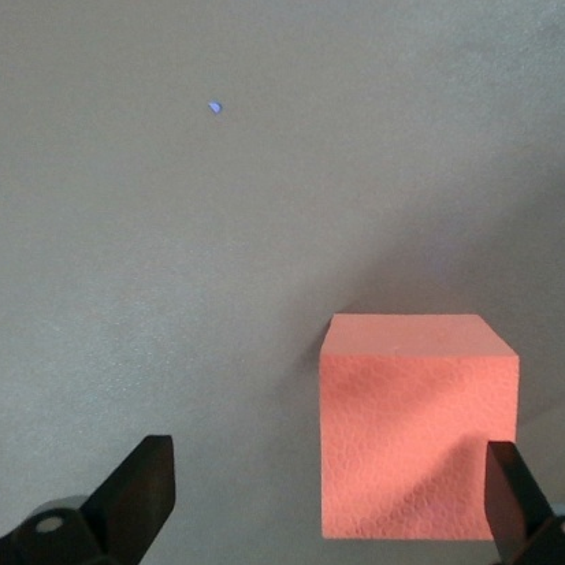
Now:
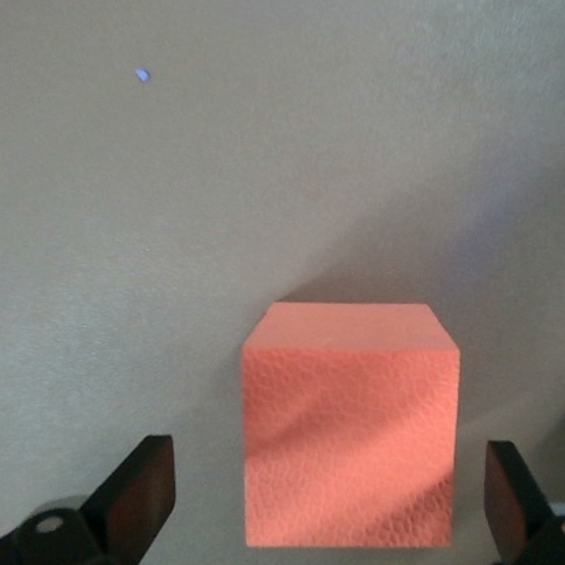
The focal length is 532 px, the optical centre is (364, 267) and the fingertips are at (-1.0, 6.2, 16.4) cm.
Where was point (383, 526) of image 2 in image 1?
[449, 519]
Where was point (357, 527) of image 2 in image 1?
[424, 521]
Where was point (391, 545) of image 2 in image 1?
[456, 537]
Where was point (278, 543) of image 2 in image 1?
[351, 535]
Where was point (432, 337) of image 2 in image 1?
[491, 344]
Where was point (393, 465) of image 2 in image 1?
[457, 463]
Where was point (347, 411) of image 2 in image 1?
[416, 412]
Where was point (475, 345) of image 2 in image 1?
[524, 353]
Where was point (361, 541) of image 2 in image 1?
[428, 533]
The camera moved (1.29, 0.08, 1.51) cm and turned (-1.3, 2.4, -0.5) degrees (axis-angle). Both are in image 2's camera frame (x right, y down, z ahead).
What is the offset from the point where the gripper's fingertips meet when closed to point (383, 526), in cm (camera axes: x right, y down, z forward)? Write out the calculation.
Match in image 1: (449, 519)
Lens distortion: small
Corrected for the turn = (449, 519) rotated by (1.3, -2.4, 0.5) degrees = (423, 504)
Shift in x = 423 - 383 = 40 px
Pixels from centre = 423 - 364 = 59 px
Depth = (focal length · move right - pixels from centre · move ahead) / shift = (532 · 1.29 - 59 · 1.51) / 40 = (686.28 - 89.09) / 40 = 597.19 / 40 = 14.9 cm
Right of the camera = (x - centre x) · depth / focal length = (383 - 364) · 14.9 / 532 = 0.5 cm
Down from the camera = (y - centre y) · depth / focal length = (526 - 267) · 14.9 / 532 = 7.3 cm
Offset = (right, down, depth) - fingertips = (0.5, 7.3, 14.9) - (-1.0, 6.2, 16.4) = (1.5, 1.1, -1.5) cm
If I closed now, would that point be between the fingertips? yes
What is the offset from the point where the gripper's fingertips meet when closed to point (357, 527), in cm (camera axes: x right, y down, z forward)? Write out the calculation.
Match in image 1: (424, 521)
Lens distortion: small
Corrected for the turn = (424, 521) rotated by (1.3, -2.4, 0.5) degrees = (399, 506)
Shift in x = 399 - 357 = 42 px
Pixels from centre = 399 - 364 = 35 px
Depth = (focal length · move right - pixels from centre · move ahead) / shift = (532 · 1.29 - 35 · 1.51) / 42 = (686.28 - 52.85) / 42 = 633.43 / 42 = 15.1 cm
Right of the camera = (x - centre x) · depth / focal length = (357 - 364) · 15.1 / 532 = -0.2 cm
Down from the camera = (y - centre y) · depth / focal length = (527 - 267) · 15.1 / 532 = 7.4 cm
Offset = (right, down, depth) - fingertips = (-0.2, 7.4, 15.1) - (-1.0, 6.2, 16.4) = (0.8, 1.2, -1.3) cm
If I closed now, would that point be between the fingertips? maybe
